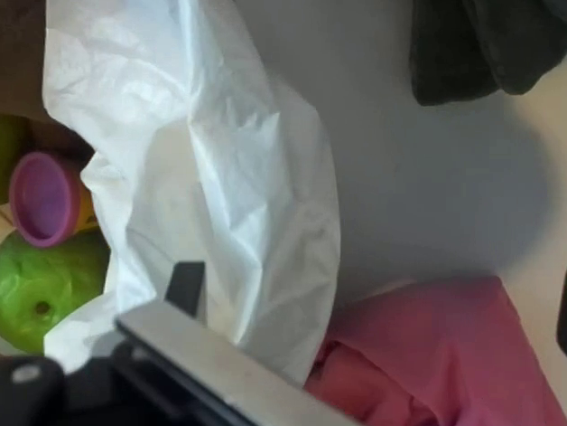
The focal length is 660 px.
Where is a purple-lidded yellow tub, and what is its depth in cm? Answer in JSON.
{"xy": [43, 200], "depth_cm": 35.4}
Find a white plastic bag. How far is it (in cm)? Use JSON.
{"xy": [186, 100], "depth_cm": 21.5}
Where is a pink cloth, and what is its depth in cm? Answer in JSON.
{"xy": [448, 354], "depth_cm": 35.8}
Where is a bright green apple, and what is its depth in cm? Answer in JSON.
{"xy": [41, 289], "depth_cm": 36.0}
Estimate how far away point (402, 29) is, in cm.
34.8
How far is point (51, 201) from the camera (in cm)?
35.0
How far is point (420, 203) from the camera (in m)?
0.385
